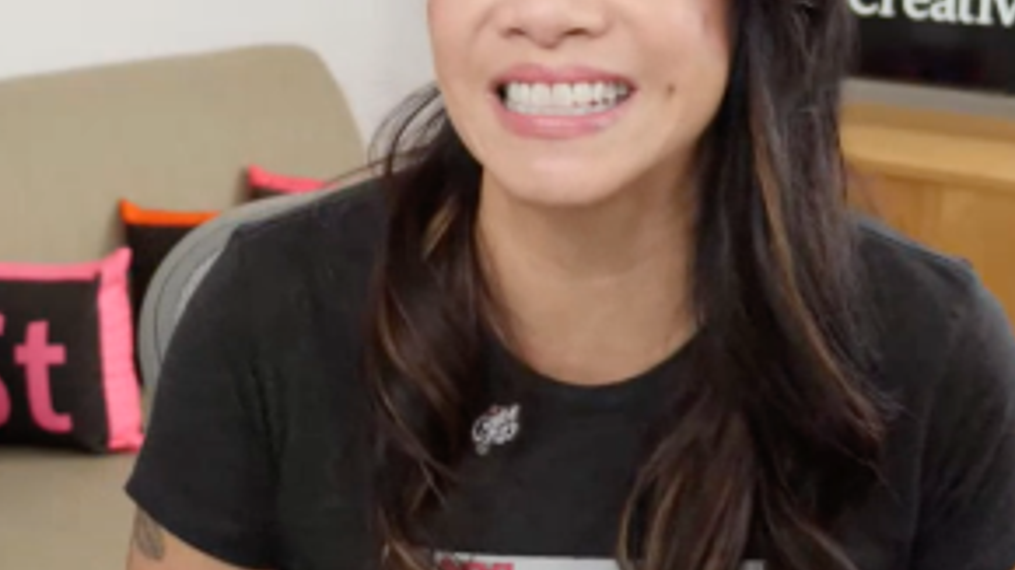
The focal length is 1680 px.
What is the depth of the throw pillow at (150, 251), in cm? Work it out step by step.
Opposite edges: (216, 212), (132, 319)
Real size: about 23.4 cm
Size in the image = sqrt((216 - 132)^2 + (319 - 212)^2) = 136 px
Depth = focal length * real size / size in the image = 1680 * 23.4 / 136 = 289.1 cm
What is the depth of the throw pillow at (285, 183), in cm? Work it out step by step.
Opposite edges: (243, 182), (326, 182)
Real size: about 15.6 cm
Size in the image = 326 - 243 = 83 px
Depth = focal length * real size / size in the image = 1680 * 15.6 / 83 = 315.8 cm
